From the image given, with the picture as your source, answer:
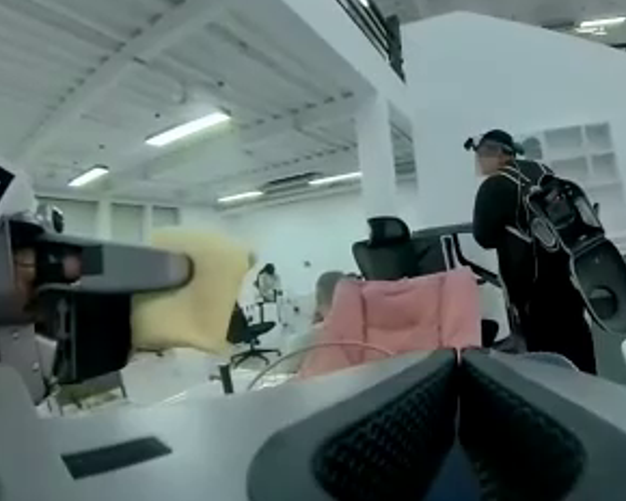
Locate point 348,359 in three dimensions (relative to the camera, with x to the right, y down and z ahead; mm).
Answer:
(126, 444, 1369)

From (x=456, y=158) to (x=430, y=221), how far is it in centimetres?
72.6

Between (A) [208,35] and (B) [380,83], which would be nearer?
(A) [208,35]

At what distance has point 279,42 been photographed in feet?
7.832

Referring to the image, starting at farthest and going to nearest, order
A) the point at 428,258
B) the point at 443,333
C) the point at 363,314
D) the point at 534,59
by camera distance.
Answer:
the point at 534,59
the point at 428,258
the point at 363,314
the point at 443,333

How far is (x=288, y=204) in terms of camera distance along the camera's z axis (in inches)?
241.51

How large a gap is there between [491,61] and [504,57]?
0.156 metres

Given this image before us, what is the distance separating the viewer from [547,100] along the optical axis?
2436 millimetres

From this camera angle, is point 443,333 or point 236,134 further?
point 236,134

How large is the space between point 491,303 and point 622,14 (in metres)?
8.615

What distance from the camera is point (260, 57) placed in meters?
2.574

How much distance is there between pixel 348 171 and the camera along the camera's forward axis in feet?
16.790

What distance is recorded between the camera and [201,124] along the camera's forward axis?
3065mm

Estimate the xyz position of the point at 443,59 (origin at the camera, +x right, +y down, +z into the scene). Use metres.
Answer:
(1.317, -2.147, 3.067)

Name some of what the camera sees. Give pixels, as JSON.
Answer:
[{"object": "backpack", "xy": [538, 238]}]

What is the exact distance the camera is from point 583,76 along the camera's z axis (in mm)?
2191

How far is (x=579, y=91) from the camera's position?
2.235m

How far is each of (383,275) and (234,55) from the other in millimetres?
2102
